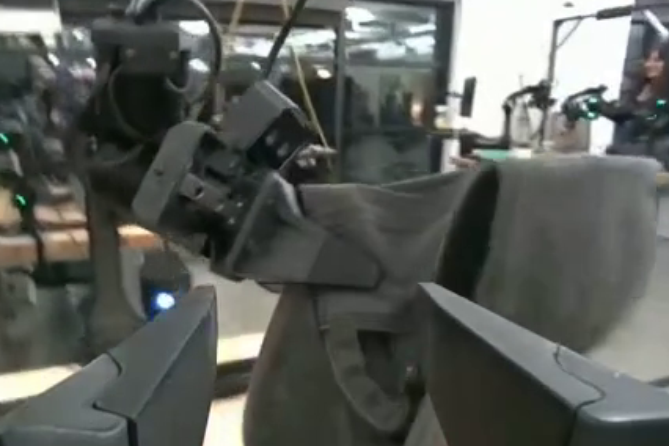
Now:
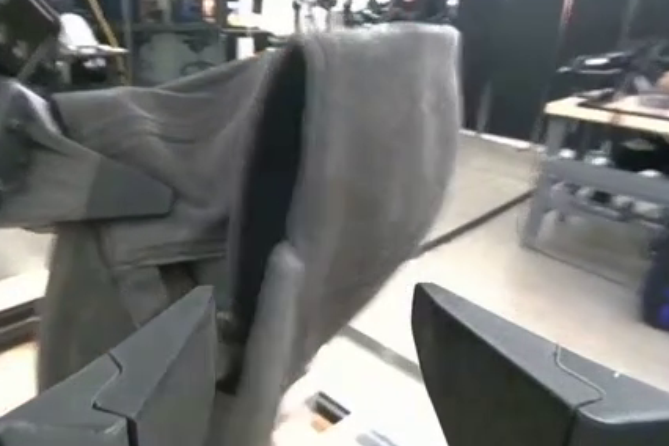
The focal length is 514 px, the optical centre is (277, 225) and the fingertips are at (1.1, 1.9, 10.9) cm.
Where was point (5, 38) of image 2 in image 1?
[274, 142]
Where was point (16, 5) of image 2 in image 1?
[285, 119]
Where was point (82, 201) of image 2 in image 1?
[307, 268]
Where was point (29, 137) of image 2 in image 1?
[277, 214]
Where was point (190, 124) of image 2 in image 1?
[403, 219]
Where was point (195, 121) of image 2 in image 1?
[407, 216]
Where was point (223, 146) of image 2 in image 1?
[429, 240]
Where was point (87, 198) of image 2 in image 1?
[311, 266]
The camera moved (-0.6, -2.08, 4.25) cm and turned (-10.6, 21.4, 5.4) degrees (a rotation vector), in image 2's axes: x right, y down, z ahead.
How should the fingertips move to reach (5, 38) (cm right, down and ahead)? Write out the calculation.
In image 1: (274, 142)
Lens distortion: too large to triangulate
Depth ≈ 23.1 cm
Right of the camera ≈ -12.4 cm
Down from the camera ≈ -8.5 cm
Offset = (right, down, depth) - fingertips = (-12.4, -8.5, 23.1) - (1.1, 1.9, 10.9) = (-13.5, -10.4, 12.2) cm
Would the fingertips close on that exact spot? no
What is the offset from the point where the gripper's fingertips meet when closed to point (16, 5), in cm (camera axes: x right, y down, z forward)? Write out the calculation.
In image 1: (285, 119)
Lens distortion: too large to triangulate
Depth ≈ 22.7 cm
Right of the camera ≈ -11.7 cm
Down from the camera ≈ -9.8 cm
Offset = (right, down, depth) - fingertips = (-11.7, -9.8, 22.7) - (1.1, 1.9, 10.9) = (-12.8, -11.7, 11.8) cm
Would the fingertips close on that exact spot? no
